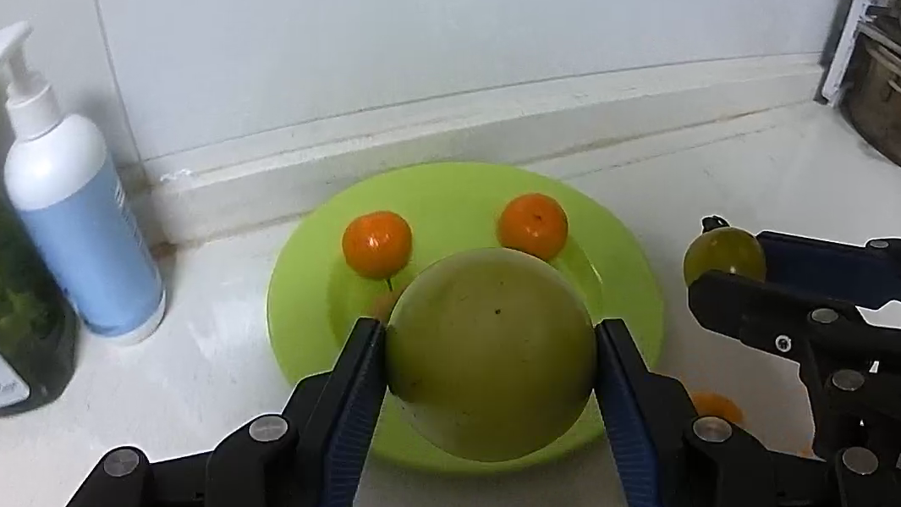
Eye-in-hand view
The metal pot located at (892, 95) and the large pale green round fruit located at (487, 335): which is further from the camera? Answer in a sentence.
Of the pair the metal pot located at (892, 95) and the large pale green round fruit located at (487, 335), the one farther out is the metal pot.

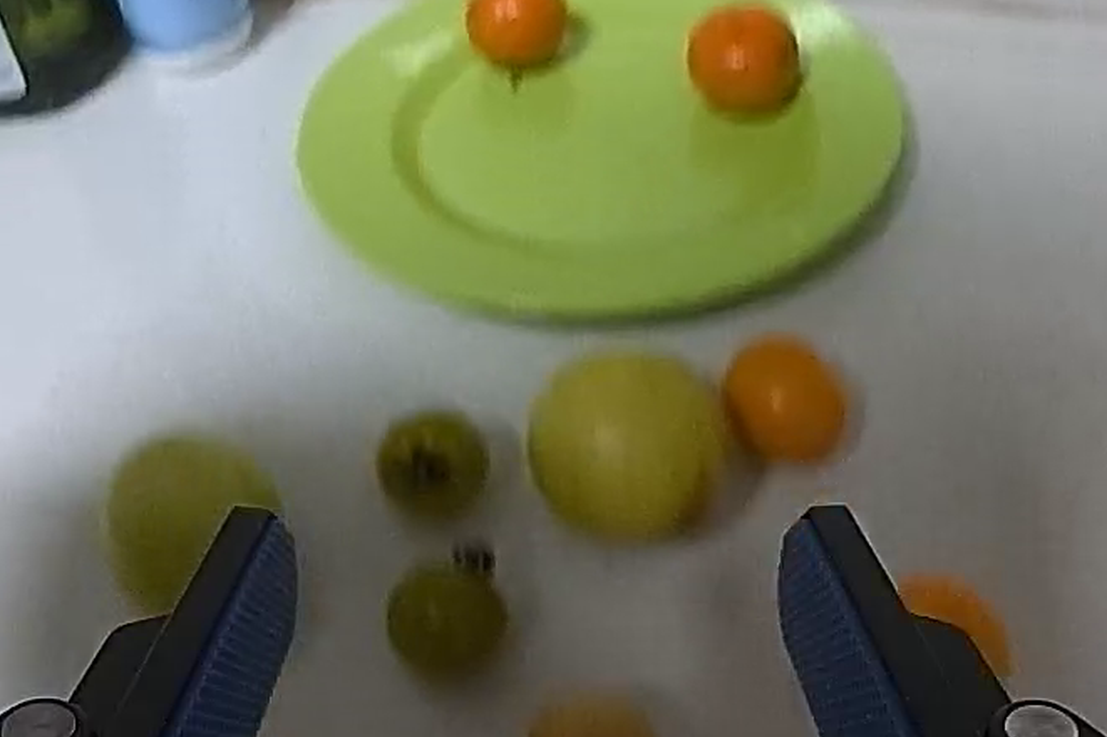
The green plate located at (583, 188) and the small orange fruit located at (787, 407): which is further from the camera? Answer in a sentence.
Of the pair the green plate located at (583, 188) and the small orange fruit located at (787, 407), the one farther out is the green plate.

